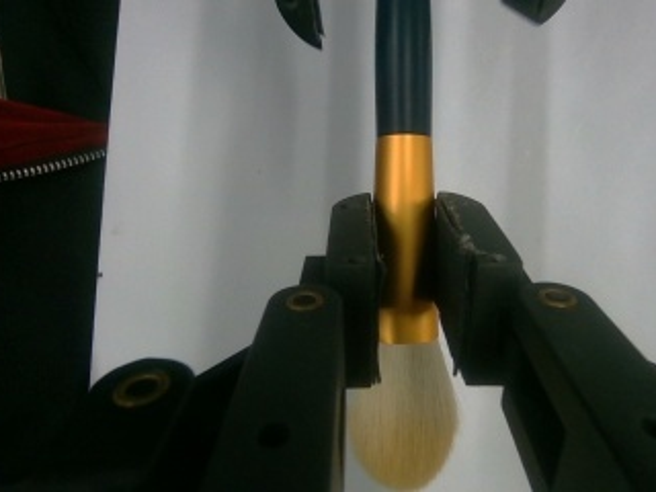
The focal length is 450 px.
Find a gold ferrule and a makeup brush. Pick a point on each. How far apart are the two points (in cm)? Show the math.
Gold ferrule: pixel (404, 150), depth ~ 8.6 cm
Makeup brush: pixel (404, 411), depth ~ 9.0 cm
Offset in the image plane ~ 5.2 cm
Depth offset = 9.0 - 8.6 = 0.4 cm
Total distance = sqrt(offset in the image plane**2 + depth offset**2) = sqrt(5.2**2 + 0.4**2) = 5.2 cm
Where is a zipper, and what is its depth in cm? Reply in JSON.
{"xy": [74, 158], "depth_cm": 20.2}
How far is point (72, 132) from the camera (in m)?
0.20
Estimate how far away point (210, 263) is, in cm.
18.7
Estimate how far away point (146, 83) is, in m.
0.20
